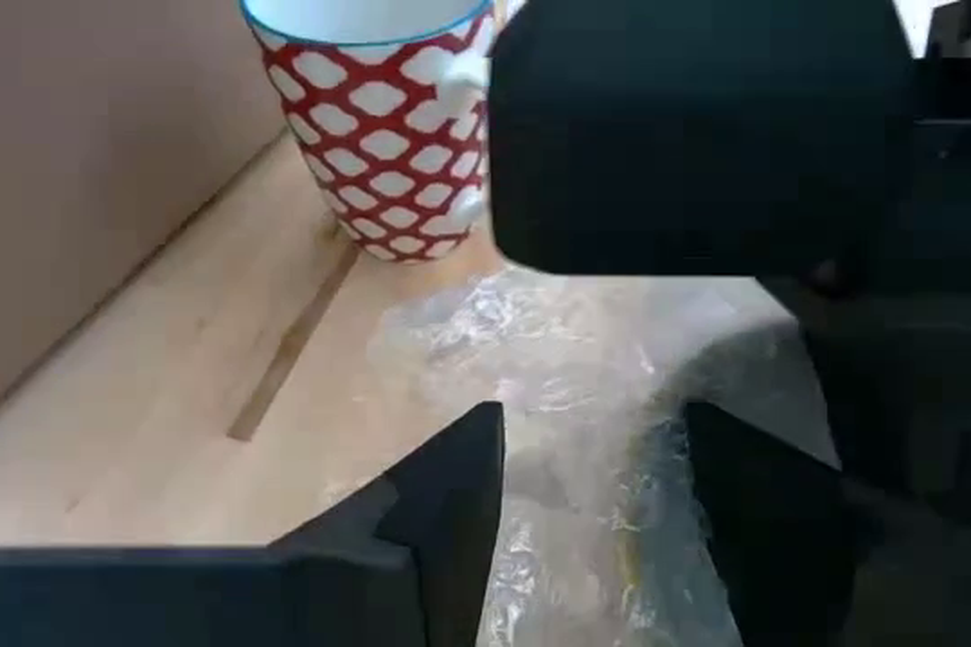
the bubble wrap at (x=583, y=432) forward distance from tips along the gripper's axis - 8.2 centimetres
